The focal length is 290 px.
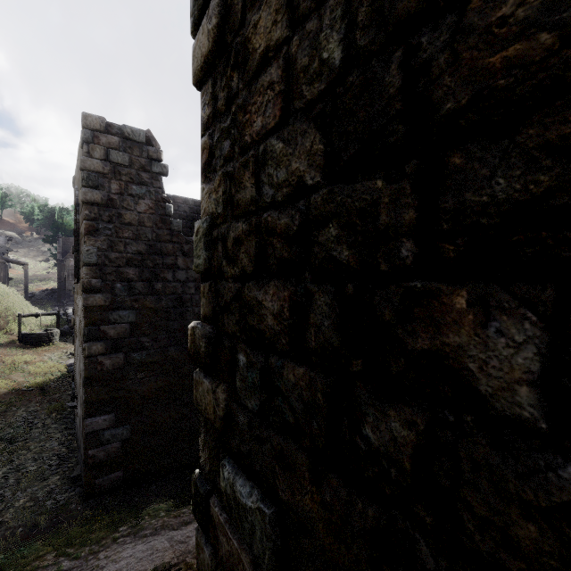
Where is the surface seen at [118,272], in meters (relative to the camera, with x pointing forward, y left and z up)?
(8.20, 4.81, 0.37)

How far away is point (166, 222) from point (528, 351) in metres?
9.64

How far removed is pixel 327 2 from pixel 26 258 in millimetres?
96606

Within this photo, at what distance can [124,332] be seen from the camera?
27.1 feet

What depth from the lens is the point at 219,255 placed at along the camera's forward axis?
2154 mm

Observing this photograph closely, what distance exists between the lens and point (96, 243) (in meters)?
7.89

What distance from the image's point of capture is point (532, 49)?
0.70m

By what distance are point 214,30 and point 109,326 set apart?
8.00 m

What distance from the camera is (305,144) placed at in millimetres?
1377

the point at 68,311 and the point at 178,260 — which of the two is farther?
the point at 68,311

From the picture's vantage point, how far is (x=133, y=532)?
6.60 meters

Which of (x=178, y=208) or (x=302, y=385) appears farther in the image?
(x=178, y=208)

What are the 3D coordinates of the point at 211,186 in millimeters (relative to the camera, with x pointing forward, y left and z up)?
(2275, 587, 793)

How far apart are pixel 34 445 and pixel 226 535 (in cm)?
1242

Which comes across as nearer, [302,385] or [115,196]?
[302,385]

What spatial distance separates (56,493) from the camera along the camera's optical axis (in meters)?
7.85

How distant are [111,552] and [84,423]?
10.2ft

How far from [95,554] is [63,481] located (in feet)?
11.5

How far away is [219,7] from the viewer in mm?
2084

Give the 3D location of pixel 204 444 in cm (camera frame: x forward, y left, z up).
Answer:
(239, 68, -134)

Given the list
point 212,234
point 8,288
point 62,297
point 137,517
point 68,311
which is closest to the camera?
point 212,234

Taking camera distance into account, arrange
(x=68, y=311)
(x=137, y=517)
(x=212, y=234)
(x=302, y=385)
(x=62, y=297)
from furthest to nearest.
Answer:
1. (x=62, y=297)
2. (x=68, y=311)
3. (x=137, y=517)
4. (x=212, y=234)
5. (x=302, y=385)

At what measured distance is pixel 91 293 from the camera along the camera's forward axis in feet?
25.6
